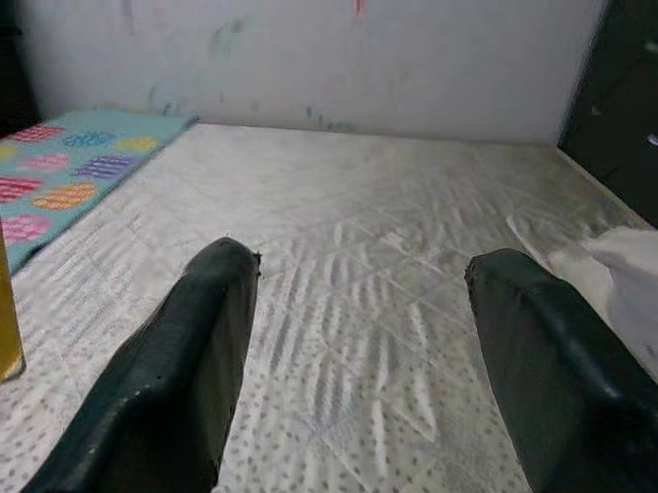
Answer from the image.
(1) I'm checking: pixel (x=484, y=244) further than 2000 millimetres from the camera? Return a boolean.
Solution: false
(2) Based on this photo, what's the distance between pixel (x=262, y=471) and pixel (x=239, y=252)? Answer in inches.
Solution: 17.0 inches
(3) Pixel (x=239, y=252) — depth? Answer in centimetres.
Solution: 8.9 centimetres
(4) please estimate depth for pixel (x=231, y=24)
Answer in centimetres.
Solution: 130.4 centimetres
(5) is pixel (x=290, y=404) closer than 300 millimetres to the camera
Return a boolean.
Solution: false
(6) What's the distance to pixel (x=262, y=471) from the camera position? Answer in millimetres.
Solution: 445 millimetres
